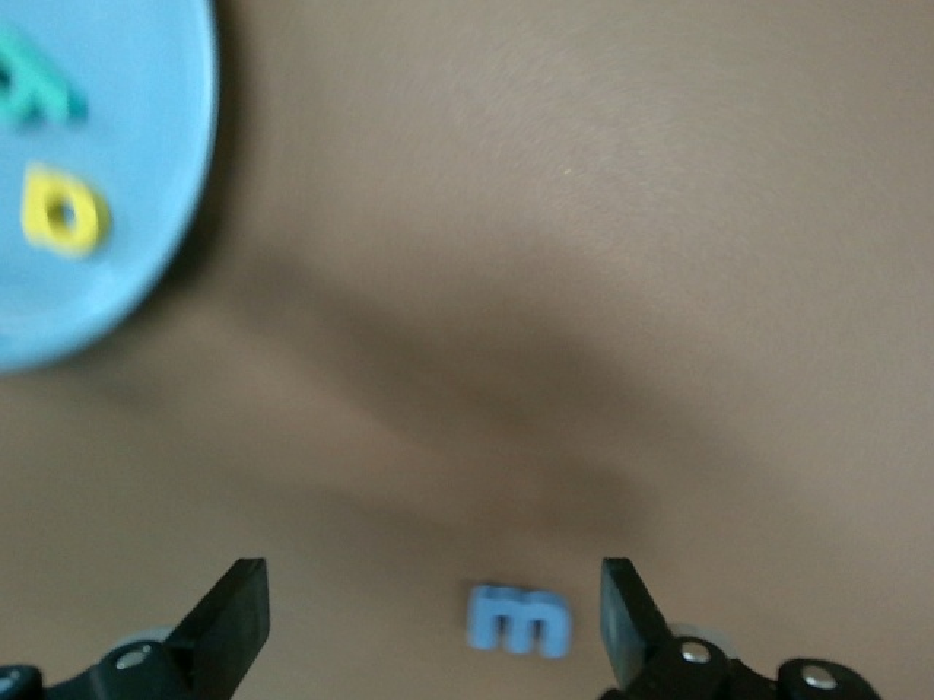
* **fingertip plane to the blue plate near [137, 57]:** 1 in
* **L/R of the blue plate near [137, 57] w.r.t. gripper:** Left
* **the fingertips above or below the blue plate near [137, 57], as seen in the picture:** Below
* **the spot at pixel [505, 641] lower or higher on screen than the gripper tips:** Lower
